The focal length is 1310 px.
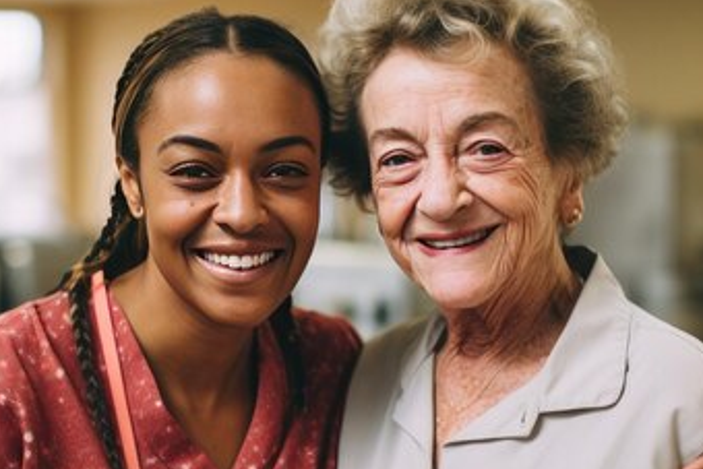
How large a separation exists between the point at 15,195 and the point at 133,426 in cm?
735

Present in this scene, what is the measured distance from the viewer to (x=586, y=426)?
151cm

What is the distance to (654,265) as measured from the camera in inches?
189

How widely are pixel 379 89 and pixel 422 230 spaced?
0.20 metres

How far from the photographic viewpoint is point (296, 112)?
5.35 feet

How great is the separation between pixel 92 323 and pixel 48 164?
7339mm

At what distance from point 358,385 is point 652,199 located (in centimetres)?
315

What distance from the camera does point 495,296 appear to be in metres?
1.66

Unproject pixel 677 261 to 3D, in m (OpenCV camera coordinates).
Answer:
(1.18, 0.10, 4.76)

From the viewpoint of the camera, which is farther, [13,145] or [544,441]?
[13,145]

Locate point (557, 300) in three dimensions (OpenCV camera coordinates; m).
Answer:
(0.27, 0.09, 1.70)

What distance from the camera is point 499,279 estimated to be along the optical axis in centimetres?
161

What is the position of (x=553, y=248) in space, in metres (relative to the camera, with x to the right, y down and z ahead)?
(0.26, 0.02, 1.70)

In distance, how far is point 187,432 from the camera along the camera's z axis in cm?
167

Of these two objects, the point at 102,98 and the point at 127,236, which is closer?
the point at 127,236

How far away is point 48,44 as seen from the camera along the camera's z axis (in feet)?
28.4

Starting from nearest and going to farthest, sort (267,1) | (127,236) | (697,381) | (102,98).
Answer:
1. (697,381)
2. (127,236)
3. (267,1)
4. (102,98)

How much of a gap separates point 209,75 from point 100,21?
23.4 ft

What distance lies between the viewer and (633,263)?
16.0 feet

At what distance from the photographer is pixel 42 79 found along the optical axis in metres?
8.73

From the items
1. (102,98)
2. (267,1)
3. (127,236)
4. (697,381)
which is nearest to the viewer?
(697,381)

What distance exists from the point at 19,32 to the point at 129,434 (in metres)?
7.40

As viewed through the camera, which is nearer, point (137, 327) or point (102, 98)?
point (137, 327)
